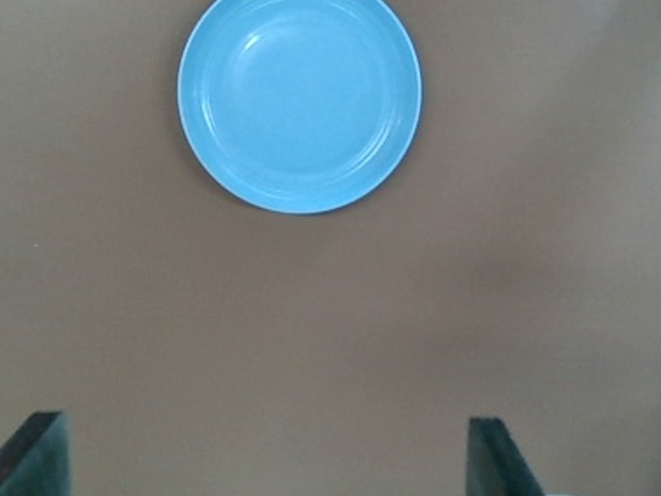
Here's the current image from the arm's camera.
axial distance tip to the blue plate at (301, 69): 0.42 metres
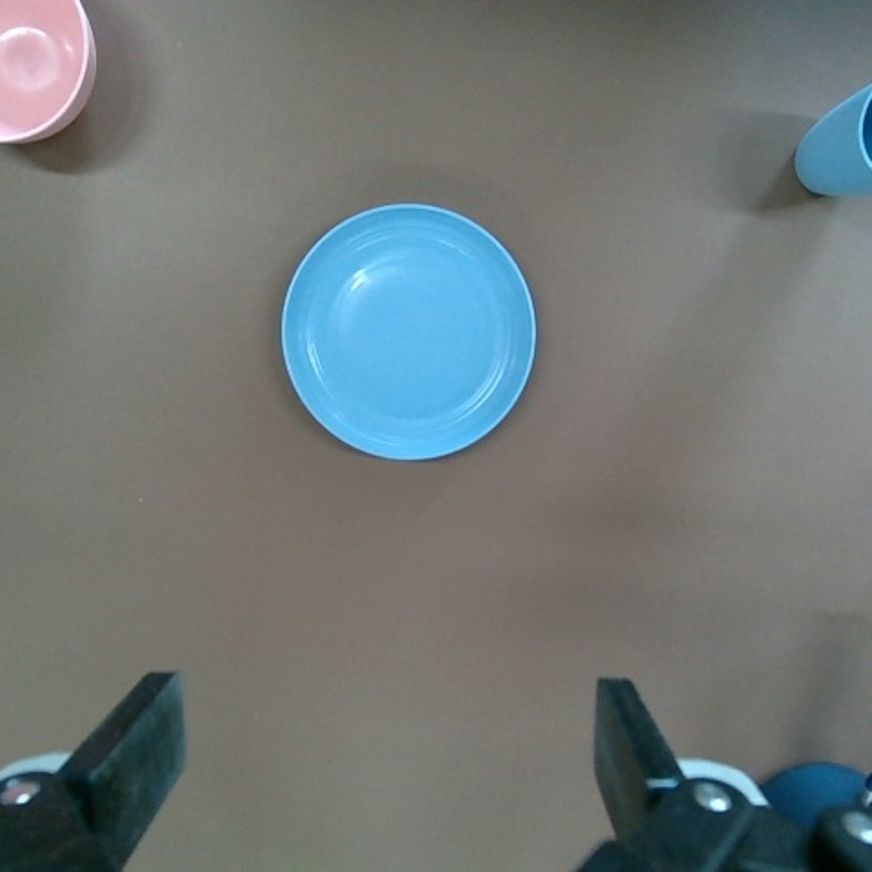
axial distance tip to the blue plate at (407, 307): 0.42 metres
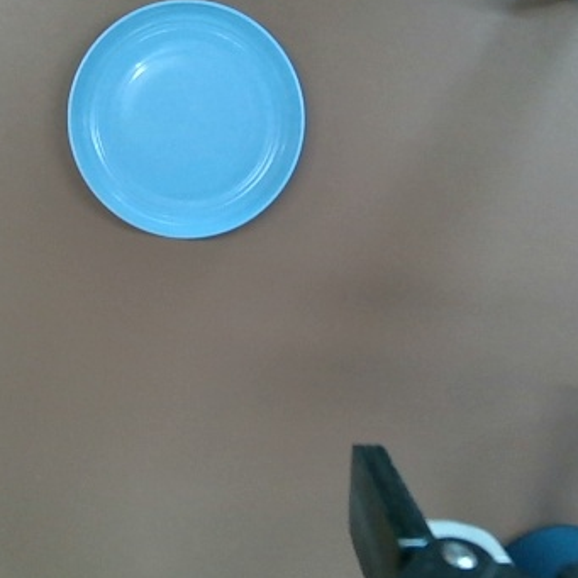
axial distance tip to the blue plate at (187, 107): 0.42 metres
